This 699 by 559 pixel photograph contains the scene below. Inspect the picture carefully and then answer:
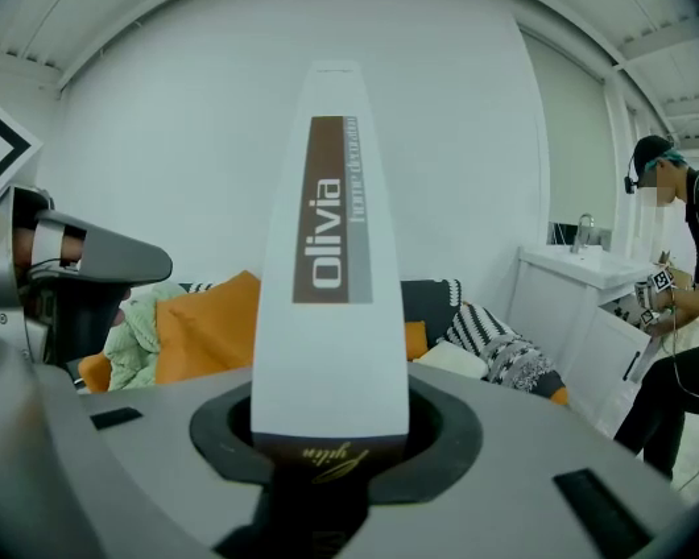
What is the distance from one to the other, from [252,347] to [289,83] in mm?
1149

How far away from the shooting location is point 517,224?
0.86m

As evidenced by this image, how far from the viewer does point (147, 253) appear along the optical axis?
94mm

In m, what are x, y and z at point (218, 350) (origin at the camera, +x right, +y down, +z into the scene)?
(-0.436, 0.249, 0.580)

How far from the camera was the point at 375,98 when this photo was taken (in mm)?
680

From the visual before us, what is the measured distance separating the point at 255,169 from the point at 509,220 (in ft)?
4.21

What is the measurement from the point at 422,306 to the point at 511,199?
719 mm

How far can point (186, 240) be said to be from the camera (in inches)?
33.33

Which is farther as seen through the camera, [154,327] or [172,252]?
[172,252]

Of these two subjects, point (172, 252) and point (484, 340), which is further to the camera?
point (172, 252)

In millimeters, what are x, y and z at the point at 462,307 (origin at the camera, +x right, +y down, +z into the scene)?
(529, 140, 880)

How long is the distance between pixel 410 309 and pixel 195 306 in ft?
2.87

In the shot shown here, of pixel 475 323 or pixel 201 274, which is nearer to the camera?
pixel 475 323

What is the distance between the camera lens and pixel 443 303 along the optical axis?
2.912 feet

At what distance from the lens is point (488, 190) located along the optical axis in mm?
811

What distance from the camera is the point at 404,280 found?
933mm

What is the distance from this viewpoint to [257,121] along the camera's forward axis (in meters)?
0.69

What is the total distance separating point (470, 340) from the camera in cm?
75.2

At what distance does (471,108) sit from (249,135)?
108.4 centimetres

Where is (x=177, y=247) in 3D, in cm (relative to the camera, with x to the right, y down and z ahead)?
(-94.2, -15.8, 85.6)

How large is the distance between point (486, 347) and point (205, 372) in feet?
3.25
